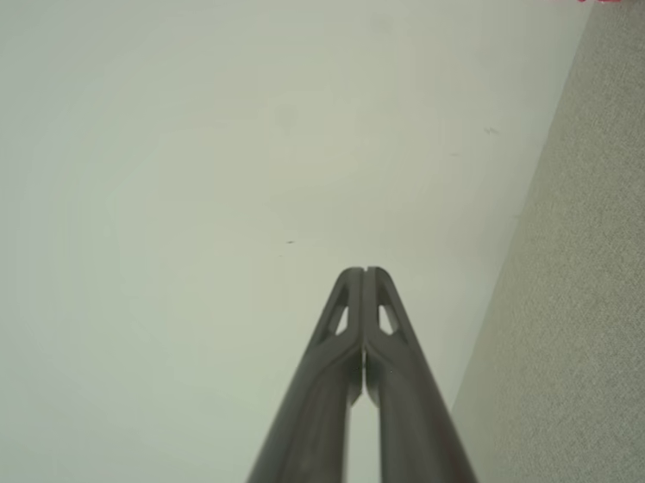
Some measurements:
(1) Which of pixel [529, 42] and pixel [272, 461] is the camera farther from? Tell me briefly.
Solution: It would be pixel [529, 42].
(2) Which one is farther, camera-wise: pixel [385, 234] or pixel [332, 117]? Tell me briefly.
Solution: Pixel [385, 234], I'd say.
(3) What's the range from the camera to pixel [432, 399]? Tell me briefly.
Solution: I'd estimate 6.6 centimeters.
